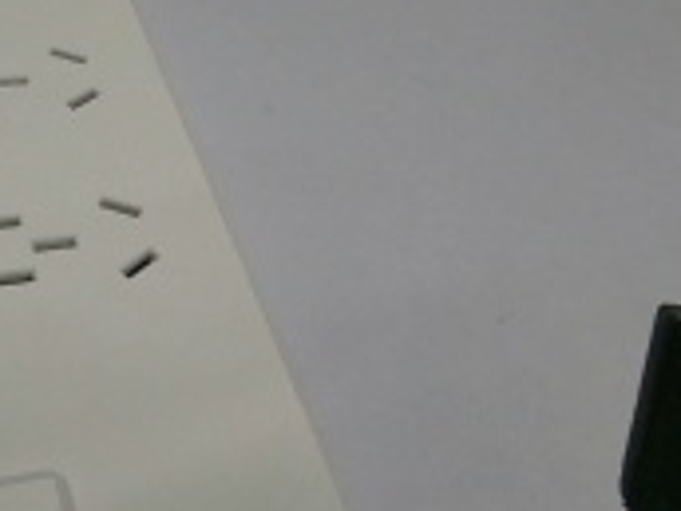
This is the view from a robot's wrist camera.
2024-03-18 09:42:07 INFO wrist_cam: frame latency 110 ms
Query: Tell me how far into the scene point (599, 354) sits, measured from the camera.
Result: 20.7 cm
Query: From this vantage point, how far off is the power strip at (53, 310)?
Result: 13.9 cm
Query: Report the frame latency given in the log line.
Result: 110 ms
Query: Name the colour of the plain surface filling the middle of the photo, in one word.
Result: Grey
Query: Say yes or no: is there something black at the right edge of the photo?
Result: Yes
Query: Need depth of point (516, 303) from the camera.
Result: 20.9 cm
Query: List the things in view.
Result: slotted cream panel, grey surface, black object
